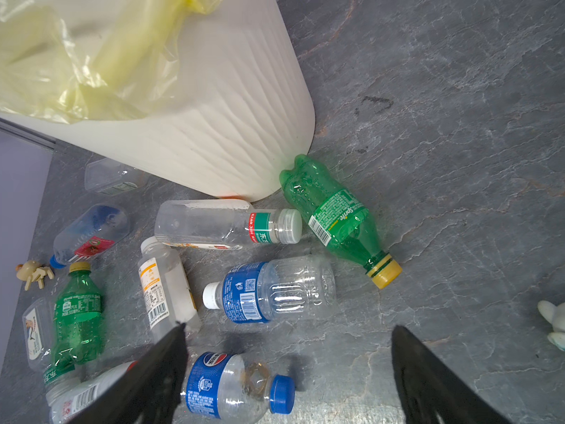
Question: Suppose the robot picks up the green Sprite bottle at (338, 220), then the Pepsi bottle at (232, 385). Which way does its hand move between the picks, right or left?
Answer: left

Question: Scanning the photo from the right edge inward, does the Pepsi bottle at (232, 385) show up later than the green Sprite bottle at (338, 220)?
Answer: yes

